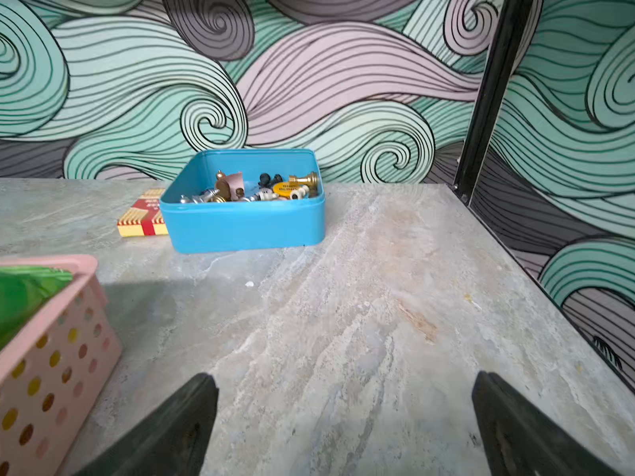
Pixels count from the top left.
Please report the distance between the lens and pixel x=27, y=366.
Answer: I'd estimate 13.9 centimeters.
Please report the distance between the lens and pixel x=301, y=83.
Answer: I'd estimate 46.3 centimeters.
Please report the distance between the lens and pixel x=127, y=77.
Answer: I'd estimate 45.9 centimeters.
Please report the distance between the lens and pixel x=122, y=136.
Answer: I'd estimate 50.4 centimeters.
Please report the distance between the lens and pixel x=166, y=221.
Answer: I'd estimate 30.8 centimeters.
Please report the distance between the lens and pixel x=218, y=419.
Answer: I'd estimate 18.4 centimeters.
